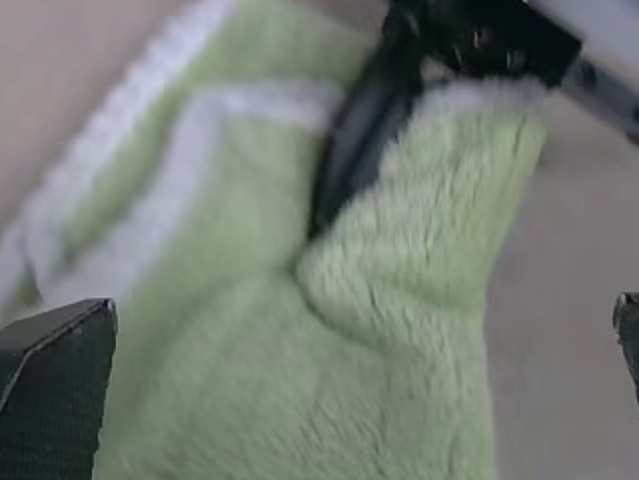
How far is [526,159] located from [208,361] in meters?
0.092

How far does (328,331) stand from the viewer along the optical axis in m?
0.188

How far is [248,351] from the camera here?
179mm

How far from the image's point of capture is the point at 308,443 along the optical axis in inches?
6.45

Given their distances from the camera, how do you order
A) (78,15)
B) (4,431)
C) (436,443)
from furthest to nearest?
(78,15), (436,443), (4,431)

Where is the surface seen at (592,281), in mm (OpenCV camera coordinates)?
(78, 12, 227)

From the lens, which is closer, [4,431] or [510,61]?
[4,431]

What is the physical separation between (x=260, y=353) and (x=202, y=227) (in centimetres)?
4.0

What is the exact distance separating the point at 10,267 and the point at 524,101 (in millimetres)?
136

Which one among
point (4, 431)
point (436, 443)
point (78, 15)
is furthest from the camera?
point (78, 15)

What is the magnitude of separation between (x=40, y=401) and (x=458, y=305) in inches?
5.09

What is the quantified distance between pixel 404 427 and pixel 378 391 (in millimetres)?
10

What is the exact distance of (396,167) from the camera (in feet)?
0.652

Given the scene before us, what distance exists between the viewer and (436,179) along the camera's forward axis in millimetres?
193

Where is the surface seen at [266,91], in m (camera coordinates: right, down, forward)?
(-0.016, -0.043, 0.231)

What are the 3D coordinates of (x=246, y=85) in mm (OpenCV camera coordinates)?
(-22, -46, 233)

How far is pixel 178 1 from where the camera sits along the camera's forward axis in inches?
10.27

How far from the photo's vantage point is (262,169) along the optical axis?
0.215m

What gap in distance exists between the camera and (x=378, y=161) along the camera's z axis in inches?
7.94

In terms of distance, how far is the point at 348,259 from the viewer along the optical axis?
0.190 meters

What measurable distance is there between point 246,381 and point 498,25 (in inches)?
4.00

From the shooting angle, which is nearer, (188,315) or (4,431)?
(4,431)
